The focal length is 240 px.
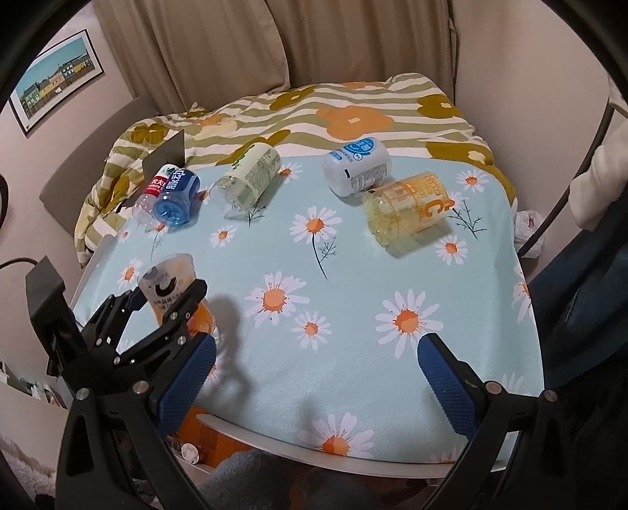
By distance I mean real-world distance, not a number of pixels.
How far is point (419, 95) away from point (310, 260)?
3.484 feet

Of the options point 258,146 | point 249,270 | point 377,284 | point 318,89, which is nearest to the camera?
point 377,284

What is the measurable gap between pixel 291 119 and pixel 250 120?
32.9 centimetres

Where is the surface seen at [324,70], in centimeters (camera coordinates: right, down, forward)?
(6.5, -118.7, 109.2)

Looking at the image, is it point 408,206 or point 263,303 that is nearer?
point 408,206

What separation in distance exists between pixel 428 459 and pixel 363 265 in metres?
0.20

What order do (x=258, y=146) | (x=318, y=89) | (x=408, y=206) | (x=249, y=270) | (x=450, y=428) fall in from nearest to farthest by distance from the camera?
(x=450, y=428) → (x=408, y=206) → (x=249, y=270) → (x=258, y=146) → (x=318, y=89)

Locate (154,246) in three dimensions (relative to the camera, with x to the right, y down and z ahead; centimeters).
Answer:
(-27.2, -3.7, 34.5)

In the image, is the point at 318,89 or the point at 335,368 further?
the point at 318,89

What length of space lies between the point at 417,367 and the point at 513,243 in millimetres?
154

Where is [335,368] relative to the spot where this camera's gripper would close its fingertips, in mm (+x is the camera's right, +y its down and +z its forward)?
(18, 52, 70)

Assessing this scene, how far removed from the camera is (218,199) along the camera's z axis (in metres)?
0.37

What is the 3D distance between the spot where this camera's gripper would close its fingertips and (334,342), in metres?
0.09

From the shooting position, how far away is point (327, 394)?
0.19 meters

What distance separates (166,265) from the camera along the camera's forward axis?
17.9cm

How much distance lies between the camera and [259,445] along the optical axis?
0.14 m

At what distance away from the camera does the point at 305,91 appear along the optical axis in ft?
3.33

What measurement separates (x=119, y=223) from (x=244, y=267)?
37.37 inches

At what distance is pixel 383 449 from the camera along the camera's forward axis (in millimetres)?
149

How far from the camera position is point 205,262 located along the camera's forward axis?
296 millimetres

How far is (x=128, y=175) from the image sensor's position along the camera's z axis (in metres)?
0.90

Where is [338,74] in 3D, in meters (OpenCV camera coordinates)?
(0.148, -1.166, 1.102)

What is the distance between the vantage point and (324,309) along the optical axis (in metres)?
0.23

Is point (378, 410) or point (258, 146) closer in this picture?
point (378, 410)

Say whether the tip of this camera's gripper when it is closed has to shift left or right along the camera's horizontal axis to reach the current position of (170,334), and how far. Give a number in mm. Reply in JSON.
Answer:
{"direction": "left", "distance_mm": 107}

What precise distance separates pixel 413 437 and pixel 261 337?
170mm

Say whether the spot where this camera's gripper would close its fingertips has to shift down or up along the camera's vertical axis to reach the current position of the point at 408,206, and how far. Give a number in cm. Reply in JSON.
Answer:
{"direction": "up", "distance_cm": 9.4}
